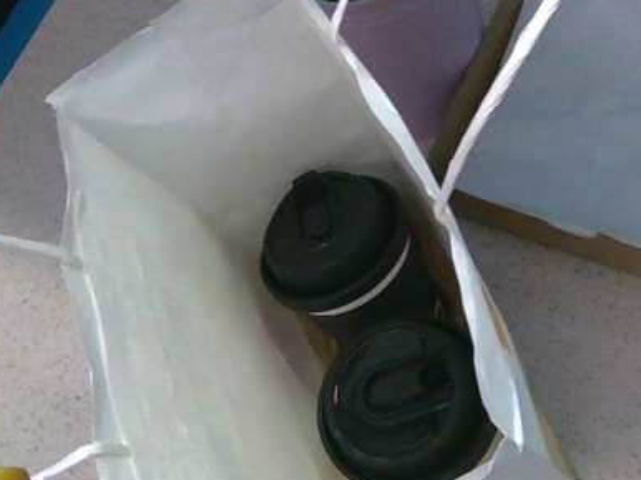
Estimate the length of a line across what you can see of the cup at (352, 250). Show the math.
Real span ≈ 8.3 cm
Edge pixels: (267, 285), (410, 227)
Apparent span = √((410 − 267)² + (285 − 227)²) = 154 px
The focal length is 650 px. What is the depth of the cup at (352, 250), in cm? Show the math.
Distance = focal length × real span ÷ apparent span = 650 × 8.3 ÷ 154 = 35.0 cm
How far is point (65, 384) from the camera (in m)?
0.543
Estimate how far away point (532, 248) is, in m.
0.452
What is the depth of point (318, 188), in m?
0.363
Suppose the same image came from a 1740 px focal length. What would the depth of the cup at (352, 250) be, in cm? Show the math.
Distance = focal length × real span ÷ apparent span = 1740 × 8.3 ÷ 154 = 93.8 cm
